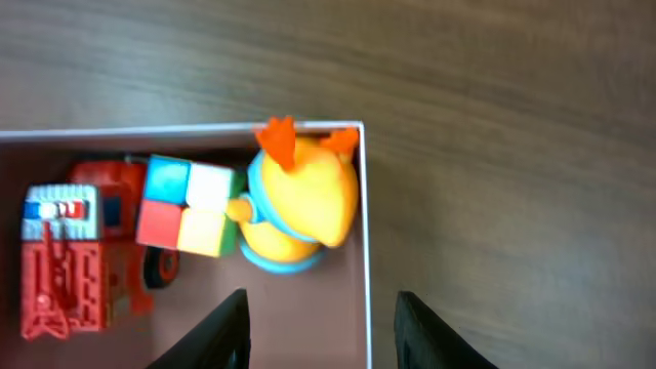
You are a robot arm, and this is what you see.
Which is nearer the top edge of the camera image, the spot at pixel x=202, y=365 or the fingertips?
The fingertips are closer to the top edge than the spot at pixel x=202, y=365.

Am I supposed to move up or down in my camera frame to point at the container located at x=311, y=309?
Needs to go down.

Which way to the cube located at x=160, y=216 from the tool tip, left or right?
Should be left.

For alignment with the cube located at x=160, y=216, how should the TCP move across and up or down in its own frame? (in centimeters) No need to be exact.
Move 9cm to the left and 2cm down.

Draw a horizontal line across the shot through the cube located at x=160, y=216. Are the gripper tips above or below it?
The gripper tips appear below the cube located at x=160, y=216 in the shot.

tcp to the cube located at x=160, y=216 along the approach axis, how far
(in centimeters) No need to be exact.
9cm ahead.

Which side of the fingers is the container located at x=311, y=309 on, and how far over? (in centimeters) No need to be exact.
About 1cm to the left, I think.

